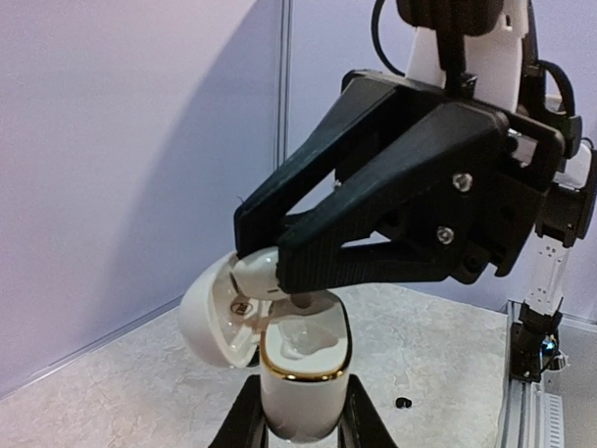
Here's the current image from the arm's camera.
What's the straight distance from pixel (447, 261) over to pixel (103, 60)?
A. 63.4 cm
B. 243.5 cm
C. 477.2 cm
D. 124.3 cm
A
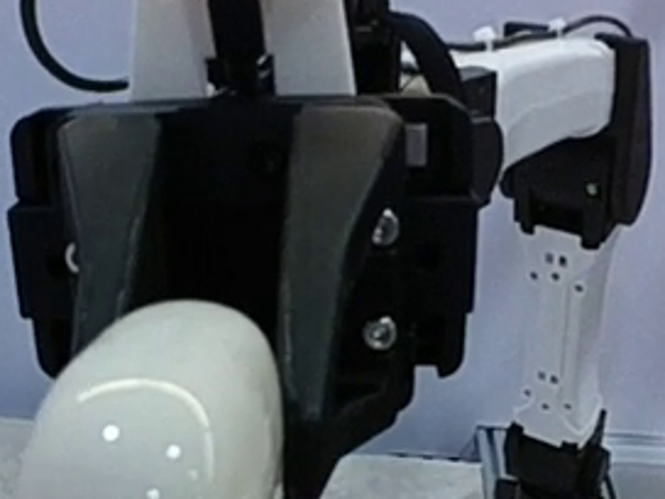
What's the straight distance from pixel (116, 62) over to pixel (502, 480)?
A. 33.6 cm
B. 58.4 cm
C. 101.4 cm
B
